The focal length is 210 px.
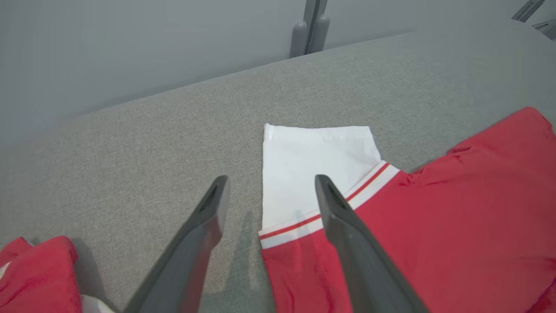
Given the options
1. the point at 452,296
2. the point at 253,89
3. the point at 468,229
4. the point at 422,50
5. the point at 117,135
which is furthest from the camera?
the point at 422,50

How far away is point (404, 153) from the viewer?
10.55 inches

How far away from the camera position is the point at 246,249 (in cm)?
19.8

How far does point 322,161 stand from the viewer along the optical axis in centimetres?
24.4

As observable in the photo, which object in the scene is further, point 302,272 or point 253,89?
point 253,89

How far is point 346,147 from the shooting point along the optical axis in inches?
10.00

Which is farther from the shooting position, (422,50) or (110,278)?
(422,50)

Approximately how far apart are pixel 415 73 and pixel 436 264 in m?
0.297

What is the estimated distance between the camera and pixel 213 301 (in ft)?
0.583

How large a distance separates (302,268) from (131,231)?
0.522ft

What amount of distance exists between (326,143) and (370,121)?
7.8 cm

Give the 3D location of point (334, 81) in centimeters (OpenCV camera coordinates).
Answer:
(8.4, -12.7, 31.7)

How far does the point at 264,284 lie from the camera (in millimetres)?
188

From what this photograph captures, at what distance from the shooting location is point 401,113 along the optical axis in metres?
0.298

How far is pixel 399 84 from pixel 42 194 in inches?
18.48

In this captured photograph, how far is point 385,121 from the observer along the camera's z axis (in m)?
0.289

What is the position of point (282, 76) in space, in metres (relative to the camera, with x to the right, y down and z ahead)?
(0.007, -0.133, 0.313)

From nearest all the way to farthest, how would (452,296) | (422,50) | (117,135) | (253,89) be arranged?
(452,296), (117,135), (253,89), (422,50)

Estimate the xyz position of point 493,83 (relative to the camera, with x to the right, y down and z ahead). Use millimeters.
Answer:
(319, -123, 299)

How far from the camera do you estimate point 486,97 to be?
292mm

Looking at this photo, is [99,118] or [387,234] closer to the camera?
[387,234]

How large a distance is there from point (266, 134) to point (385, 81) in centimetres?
21.5

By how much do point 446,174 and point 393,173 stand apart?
58 mm
